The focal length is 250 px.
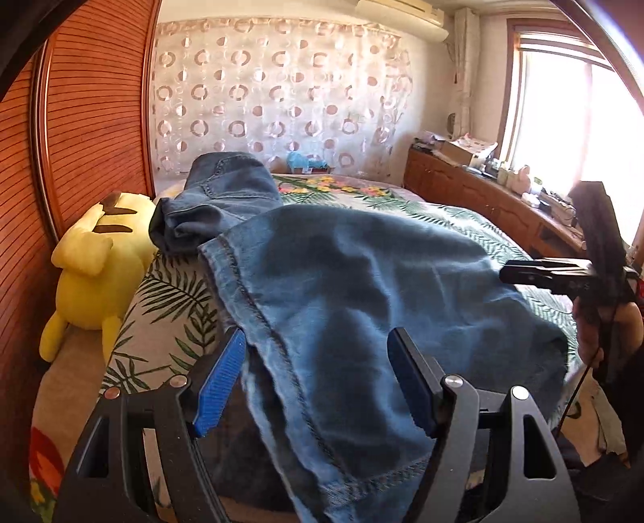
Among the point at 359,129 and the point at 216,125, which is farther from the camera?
the point at 359,129

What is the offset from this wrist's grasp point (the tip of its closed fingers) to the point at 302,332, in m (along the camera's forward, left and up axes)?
(0.020, 0.009, -0.003)

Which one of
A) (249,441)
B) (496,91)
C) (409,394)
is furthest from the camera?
(496,91)

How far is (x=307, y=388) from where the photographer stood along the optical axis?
12.5cm

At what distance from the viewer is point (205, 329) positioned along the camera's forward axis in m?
0.192

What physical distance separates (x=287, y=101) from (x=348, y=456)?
81.99 inches

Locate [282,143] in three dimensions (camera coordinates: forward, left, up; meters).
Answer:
(1.803, 0.284, 1.022)

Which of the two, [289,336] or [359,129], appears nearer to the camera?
[289,336]

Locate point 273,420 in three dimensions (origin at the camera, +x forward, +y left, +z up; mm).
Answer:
(107, 22, -75)

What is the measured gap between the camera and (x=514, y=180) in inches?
49.13

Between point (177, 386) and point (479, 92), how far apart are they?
2.570 meters

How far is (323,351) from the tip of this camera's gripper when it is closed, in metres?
0.020

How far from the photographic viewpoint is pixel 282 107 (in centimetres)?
163.0

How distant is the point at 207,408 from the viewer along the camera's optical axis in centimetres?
6.7

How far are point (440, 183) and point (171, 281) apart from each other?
1971 mm

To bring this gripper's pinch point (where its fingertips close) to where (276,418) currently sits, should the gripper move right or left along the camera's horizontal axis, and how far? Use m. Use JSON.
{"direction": "left", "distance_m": 0.021}

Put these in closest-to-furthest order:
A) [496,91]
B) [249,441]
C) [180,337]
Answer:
[249,441], [180,337], [496,91]

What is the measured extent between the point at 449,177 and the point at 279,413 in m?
1.952

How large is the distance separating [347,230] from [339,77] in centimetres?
202.6

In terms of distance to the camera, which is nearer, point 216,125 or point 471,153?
point 471,153

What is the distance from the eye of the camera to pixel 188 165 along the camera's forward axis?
1.721 metres

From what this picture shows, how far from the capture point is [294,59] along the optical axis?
4.613 feet

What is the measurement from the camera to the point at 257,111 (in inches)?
63.50

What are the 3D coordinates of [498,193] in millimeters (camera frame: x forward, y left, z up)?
(1199, -1122, 480)

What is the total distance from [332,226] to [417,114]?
7.635 ft

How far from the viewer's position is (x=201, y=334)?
0.187 meters

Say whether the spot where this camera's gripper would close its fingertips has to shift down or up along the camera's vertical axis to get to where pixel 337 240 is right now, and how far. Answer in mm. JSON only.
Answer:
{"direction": "up", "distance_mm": 58}
